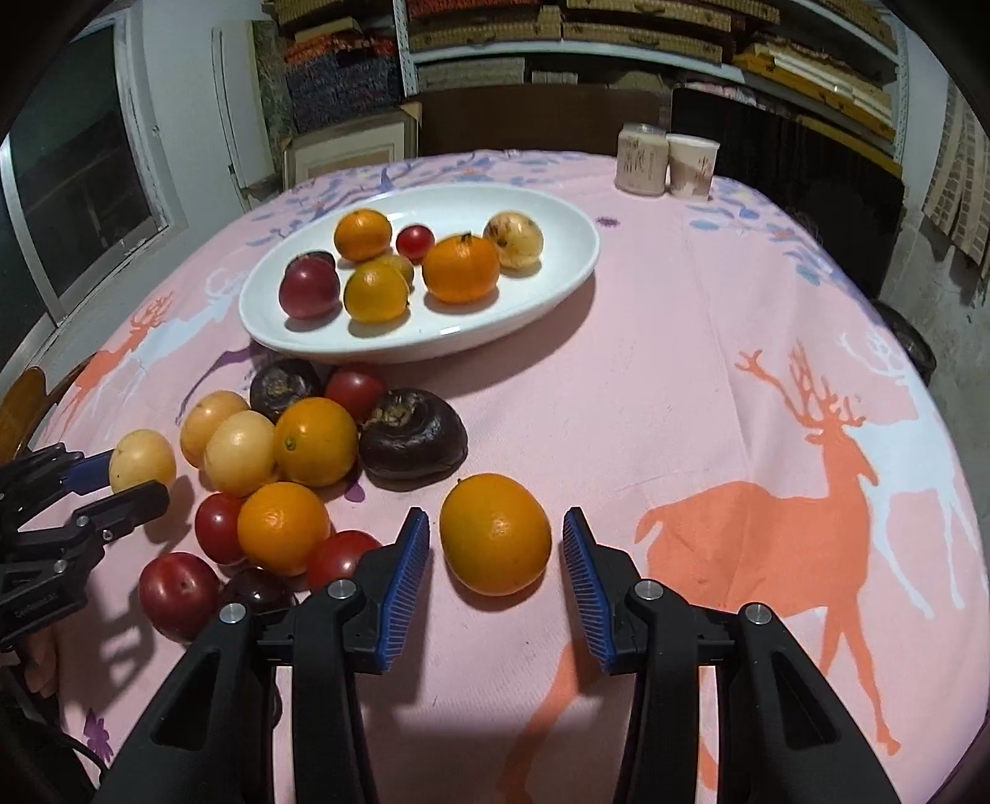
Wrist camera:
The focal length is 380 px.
**Question:** Find the true width of the small orange at (495, 534). I need it in cm.
**Answer:** 3.4

**Question:** the depth at the small orange at (495, 534)? I need it in cm.
**Answer:** 10.9

**Question:** Find the real distance, not the image one, between the pink deer-print cloth at (742, 372) and the small orange at (495, 534). I need it in cm.
**Answer:** 16.3

